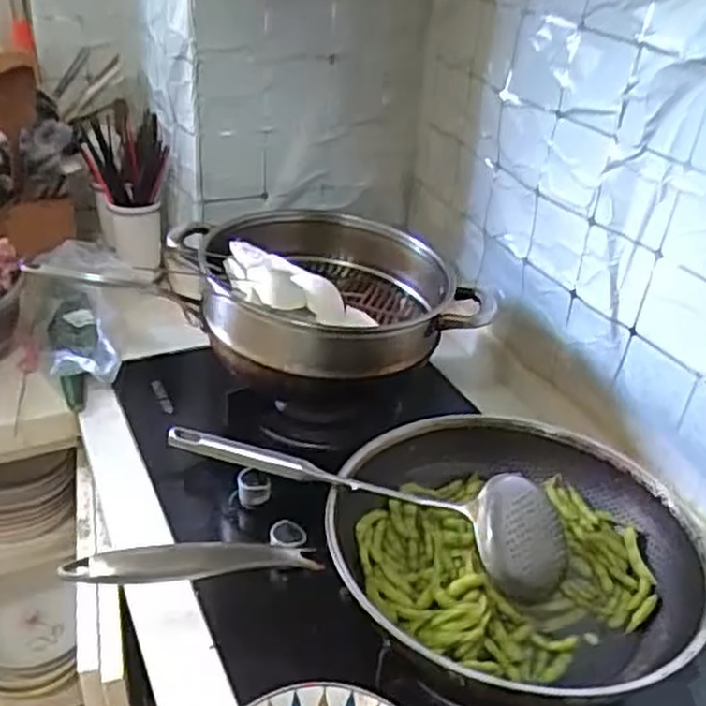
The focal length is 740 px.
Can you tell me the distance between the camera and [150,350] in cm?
115.2

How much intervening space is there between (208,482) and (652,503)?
64.3 cm

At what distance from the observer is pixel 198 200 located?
114.7 centimetres

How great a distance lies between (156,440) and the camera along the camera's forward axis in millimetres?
1091

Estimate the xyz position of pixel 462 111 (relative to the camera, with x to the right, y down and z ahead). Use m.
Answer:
(0.166, -0.367, 1.134)

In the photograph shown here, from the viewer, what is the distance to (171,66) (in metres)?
1.087

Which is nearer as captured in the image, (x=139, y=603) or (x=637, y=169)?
(x=139, y=603)

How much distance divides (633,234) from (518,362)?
29.7 centimetres

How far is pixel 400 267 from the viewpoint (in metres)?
1.046

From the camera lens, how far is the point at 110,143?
4.131 feet

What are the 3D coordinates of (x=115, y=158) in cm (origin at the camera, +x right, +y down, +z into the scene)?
(-40.6, -33.2, 127.3)

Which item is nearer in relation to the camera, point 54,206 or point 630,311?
point 630,311

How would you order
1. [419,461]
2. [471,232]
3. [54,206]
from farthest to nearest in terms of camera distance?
[54,206]
[471,232]
[419,461]

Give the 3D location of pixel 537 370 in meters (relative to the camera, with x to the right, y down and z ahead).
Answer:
(0.260, 0.024, 1.047)

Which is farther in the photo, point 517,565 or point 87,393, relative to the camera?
point 87,393

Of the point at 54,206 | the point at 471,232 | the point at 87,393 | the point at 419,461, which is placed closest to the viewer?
the point at 419,461

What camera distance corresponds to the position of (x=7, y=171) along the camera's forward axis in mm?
1226

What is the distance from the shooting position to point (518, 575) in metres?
0.676

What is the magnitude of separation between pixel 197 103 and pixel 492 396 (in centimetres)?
59.2

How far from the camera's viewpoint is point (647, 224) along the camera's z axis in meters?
0.834

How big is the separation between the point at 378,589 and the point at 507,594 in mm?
114

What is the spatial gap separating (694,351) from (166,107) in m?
0.843

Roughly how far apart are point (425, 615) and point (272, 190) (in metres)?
0.780
